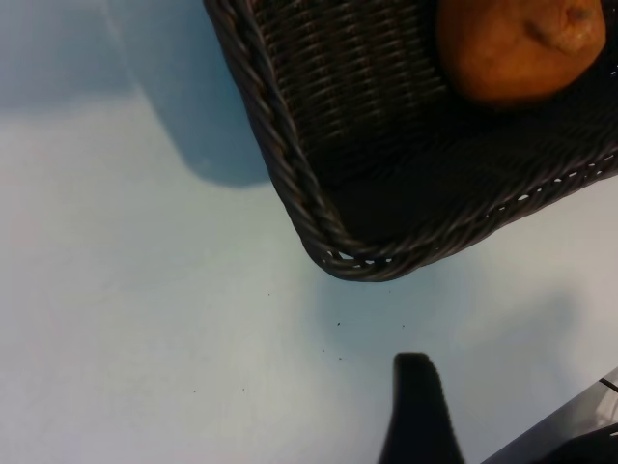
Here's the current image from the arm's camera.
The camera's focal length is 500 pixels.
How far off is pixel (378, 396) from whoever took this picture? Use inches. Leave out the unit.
17.2
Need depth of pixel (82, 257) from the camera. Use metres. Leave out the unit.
0.328
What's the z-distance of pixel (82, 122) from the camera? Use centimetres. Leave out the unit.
31.1
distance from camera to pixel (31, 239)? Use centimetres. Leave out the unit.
31.5
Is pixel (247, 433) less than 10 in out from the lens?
Nope.
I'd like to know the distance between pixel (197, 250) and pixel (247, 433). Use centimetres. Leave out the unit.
15.7
